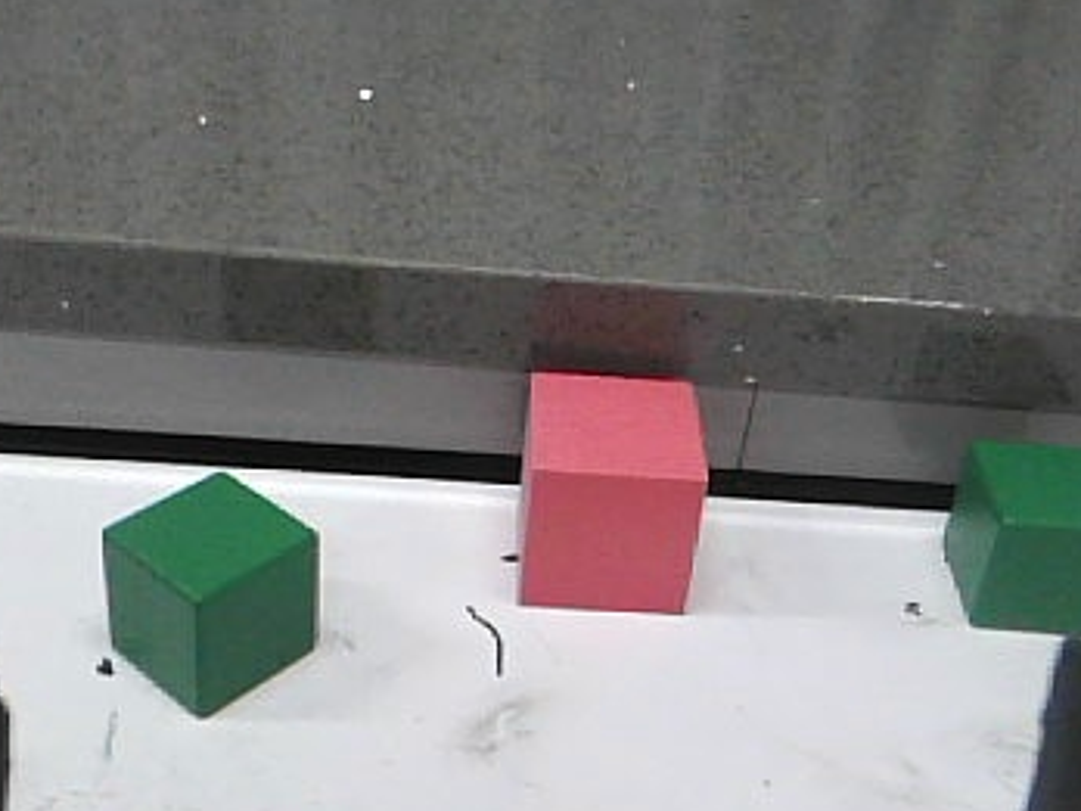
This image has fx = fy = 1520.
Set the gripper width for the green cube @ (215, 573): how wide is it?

That'd be about 7.3 cm.

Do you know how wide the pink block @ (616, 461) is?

The pink block @ (616, 461): about 6.1 cm.

